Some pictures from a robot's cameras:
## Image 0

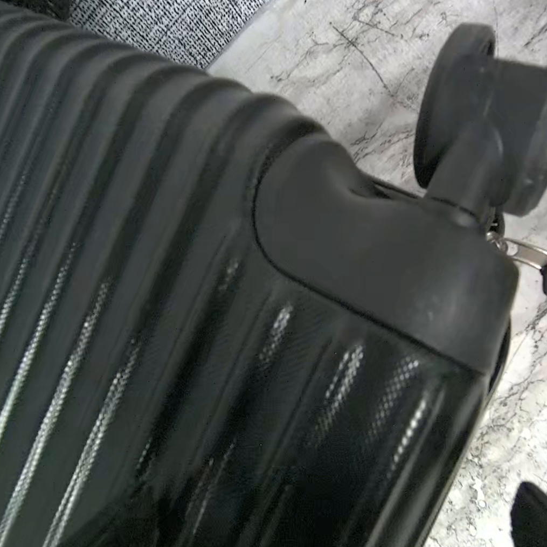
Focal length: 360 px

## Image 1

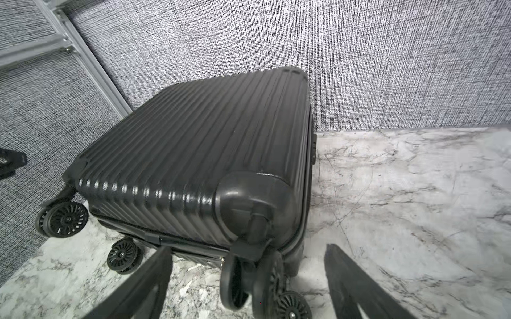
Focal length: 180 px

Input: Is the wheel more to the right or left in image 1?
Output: left
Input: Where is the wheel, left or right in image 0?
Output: right
